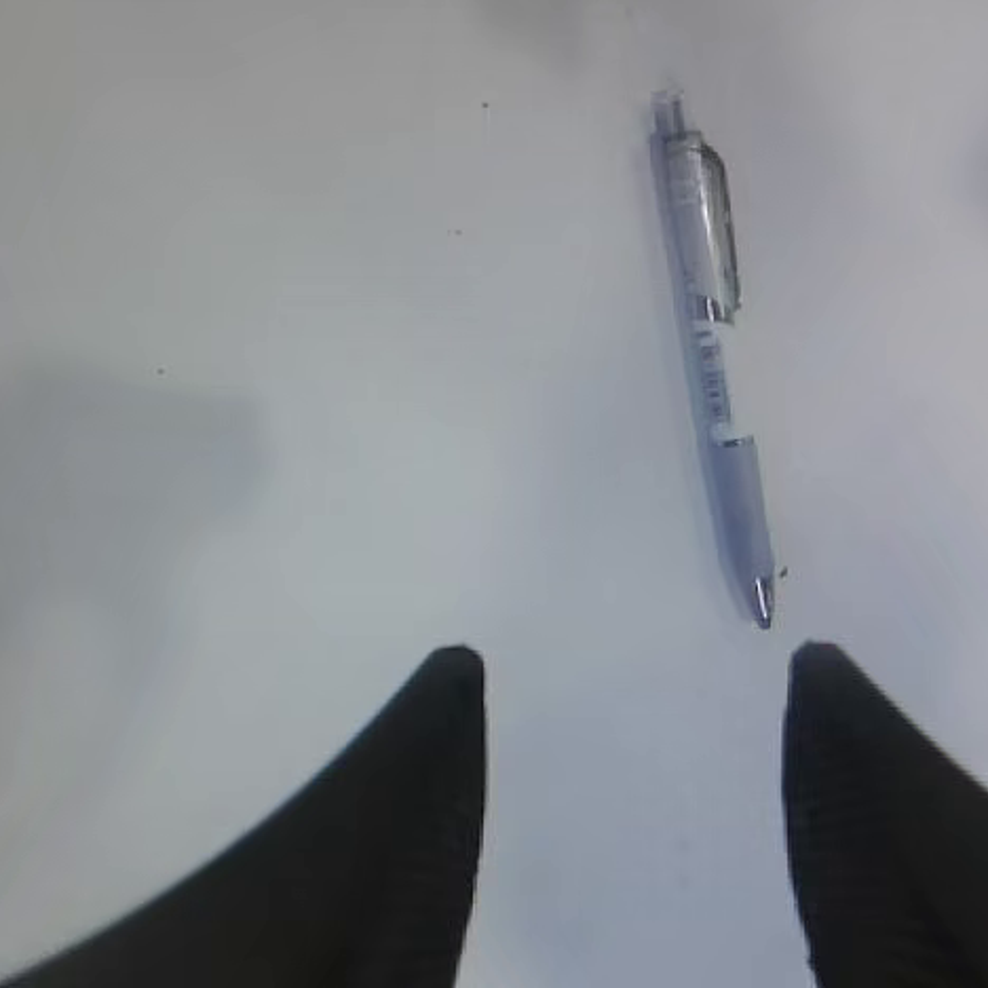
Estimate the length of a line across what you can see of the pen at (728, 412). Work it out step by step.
True span ≈ 14.6 cm
Edge pixels: (683, 107), (761, 625)
Span in the image = √((761 - 683)² + (625 - 107)²) = 524 px
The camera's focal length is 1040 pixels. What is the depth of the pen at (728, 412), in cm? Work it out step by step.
Depth = focal length × true span / span in the image = 1040 × 14.6 / 524 = 29.0 cm
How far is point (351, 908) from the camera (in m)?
0.069
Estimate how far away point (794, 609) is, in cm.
30.2
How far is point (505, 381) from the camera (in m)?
0.283
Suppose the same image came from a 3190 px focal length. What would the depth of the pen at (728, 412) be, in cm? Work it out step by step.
Depth = focal length × true span / span in the image = 3190 × 14.6 / 524 = 88.9 cm
